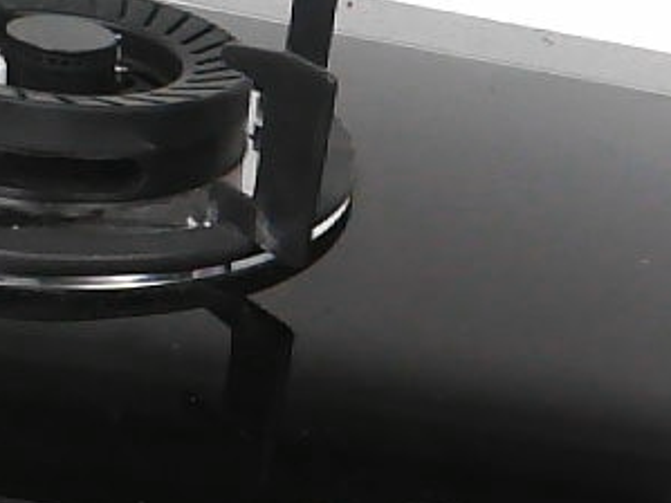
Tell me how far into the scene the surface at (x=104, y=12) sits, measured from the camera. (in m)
0.364 m from the camera.
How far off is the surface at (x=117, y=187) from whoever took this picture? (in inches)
Approximately 11.6 in.
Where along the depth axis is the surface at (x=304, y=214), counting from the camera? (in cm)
Estimated at 28.3 cm.
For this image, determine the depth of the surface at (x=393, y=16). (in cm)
Depth: 55.9 cm.
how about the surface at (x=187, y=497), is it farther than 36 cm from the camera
No
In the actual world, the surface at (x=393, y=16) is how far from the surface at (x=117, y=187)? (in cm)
I'd say 29.5 cm.
